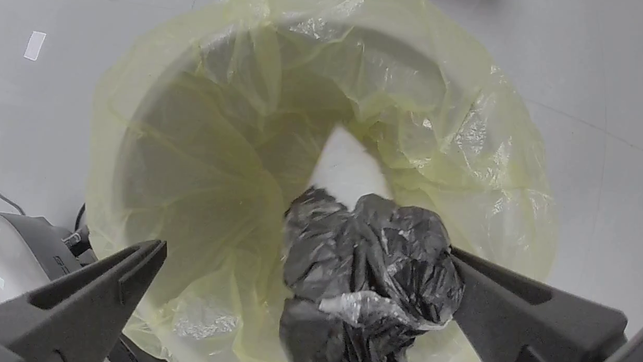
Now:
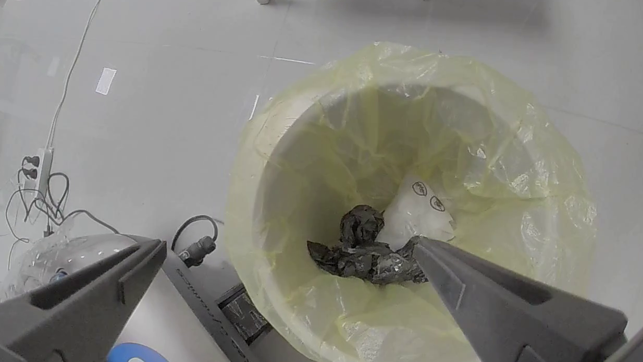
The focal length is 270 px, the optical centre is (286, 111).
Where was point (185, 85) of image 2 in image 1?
[93, 43]
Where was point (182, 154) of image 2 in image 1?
[85, 121]
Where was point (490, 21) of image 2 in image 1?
out of view
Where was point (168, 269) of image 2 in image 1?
[42, 258]
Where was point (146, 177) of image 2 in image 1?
[48, 147]
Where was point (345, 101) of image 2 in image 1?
[235, 44]
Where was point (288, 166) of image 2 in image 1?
[155, 132]
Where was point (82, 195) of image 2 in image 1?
out of view
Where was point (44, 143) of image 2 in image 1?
out of view
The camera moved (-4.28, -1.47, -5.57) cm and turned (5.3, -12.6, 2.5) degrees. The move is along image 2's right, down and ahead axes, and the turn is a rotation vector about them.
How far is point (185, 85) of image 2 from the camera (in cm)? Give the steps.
In image 1: (93, 43)
Lens distortion: too large to triangulate
Depth ≈ 58.1 cm
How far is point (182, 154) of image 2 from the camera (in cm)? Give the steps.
In image 1: (85, 121)
Lens distortion: too large to triangulate
Depth ≈ 53.4 cm
